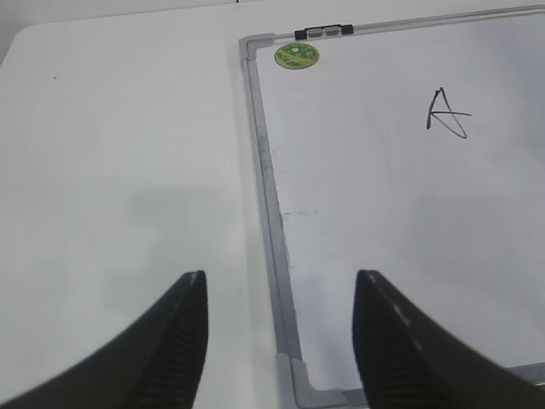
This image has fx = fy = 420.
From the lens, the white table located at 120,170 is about 412 mm away.
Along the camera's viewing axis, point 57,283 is 341 mm out.
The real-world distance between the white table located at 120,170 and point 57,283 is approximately 120 mm.
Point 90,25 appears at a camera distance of 579 mm.
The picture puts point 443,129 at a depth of 416 mm.
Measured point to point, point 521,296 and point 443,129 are 174 mm apart.
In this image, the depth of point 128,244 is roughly 360 mm.
